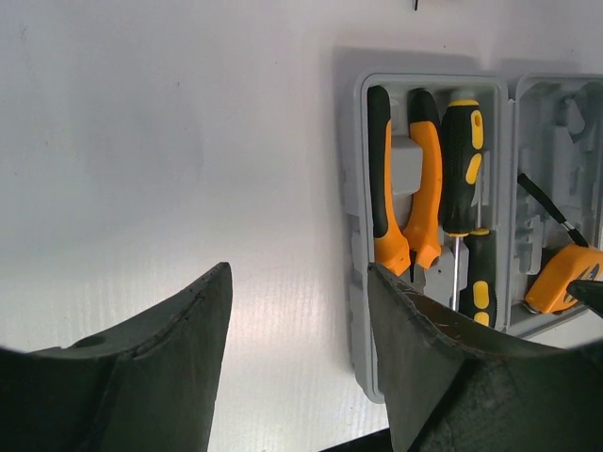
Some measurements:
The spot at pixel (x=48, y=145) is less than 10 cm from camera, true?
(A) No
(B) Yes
(A) No
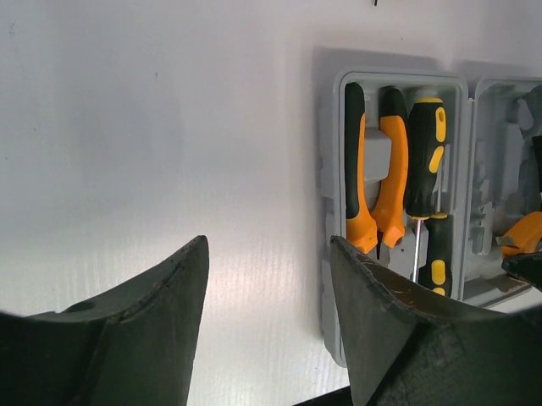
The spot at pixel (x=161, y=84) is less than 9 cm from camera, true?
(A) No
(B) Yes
(A) No
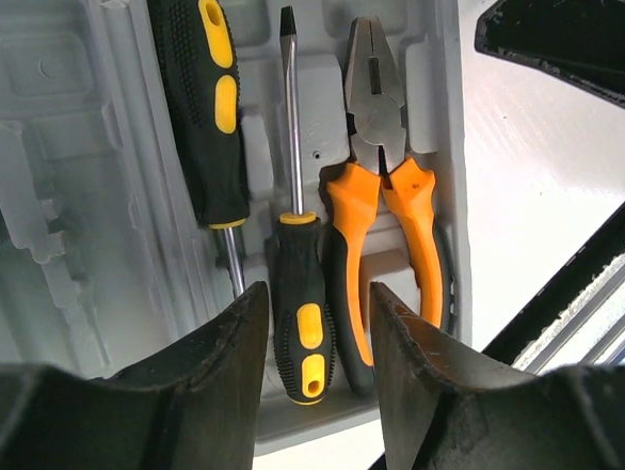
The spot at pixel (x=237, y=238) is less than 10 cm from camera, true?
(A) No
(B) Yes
(A) No
